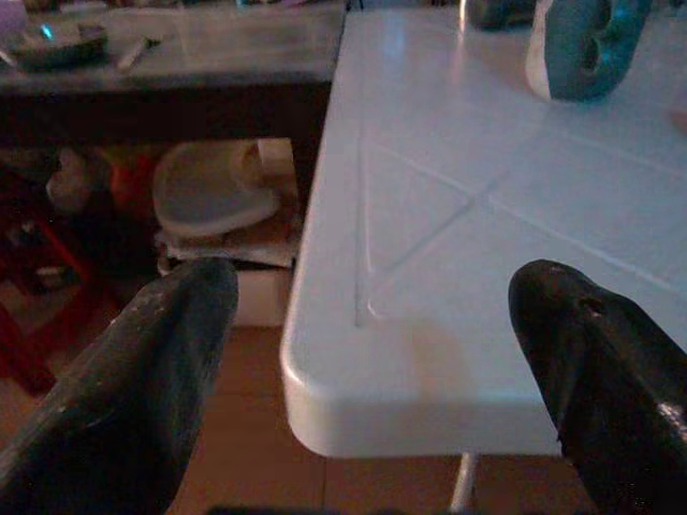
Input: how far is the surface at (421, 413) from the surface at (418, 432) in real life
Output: approximately 1.1 cm
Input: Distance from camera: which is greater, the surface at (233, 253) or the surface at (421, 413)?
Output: the surface at (233, 253)
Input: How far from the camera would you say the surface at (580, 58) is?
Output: approximately 31.9 cm
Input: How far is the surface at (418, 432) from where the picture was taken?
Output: approximately 16.1 cm
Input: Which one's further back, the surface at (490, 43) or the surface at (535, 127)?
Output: the surface at (490, 43)
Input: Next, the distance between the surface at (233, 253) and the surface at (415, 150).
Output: approximately 69.4 cm
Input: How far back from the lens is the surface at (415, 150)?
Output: approximately 28.4 cm
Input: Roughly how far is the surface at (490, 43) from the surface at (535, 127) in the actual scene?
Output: approximately 19.4 cm
